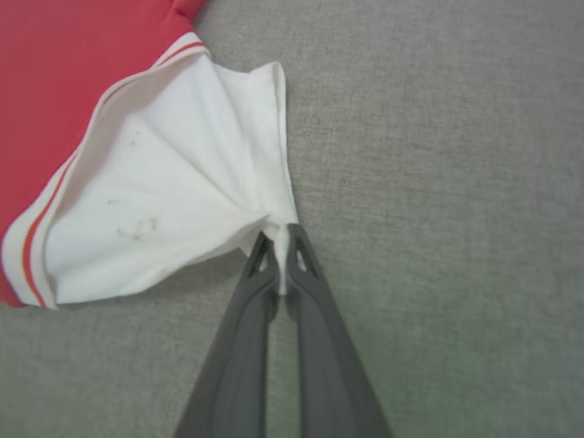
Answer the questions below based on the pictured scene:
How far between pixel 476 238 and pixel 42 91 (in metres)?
0.253

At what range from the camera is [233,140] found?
143 mm

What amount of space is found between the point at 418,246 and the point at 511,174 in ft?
0.177

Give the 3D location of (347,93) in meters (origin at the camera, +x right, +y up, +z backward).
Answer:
(0.027, 0.063, -0.149)

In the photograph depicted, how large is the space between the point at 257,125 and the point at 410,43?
0.098 meters

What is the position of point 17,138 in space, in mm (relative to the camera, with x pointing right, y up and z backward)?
(-165, 48, -166)

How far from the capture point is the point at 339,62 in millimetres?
157

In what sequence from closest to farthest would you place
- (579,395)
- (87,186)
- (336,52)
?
1. (579,395)
2. (87,186)
3. (336,52)

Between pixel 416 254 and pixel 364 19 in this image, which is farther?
pixel 364 19

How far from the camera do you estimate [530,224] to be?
0.399ft

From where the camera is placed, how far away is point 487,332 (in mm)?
112

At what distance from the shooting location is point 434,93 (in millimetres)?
148

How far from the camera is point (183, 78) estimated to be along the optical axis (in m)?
0.156

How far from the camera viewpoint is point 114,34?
0.180 meters

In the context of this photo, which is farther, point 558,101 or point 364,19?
point 364,19

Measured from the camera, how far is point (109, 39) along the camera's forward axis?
0.179 meters

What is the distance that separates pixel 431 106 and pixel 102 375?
0.182m

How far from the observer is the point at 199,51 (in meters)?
0.160

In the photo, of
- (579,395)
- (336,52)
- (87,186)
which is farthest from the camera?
(336,52)

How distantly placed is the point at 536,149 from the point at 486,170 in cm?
2.7

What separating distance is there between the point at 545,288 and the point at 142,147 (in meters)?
0.187

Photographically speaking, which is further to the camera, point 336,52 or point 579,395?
point 336,52

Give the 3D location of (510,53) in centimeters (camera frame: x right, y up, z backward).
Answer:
(11.8, 9.0, -15.9)
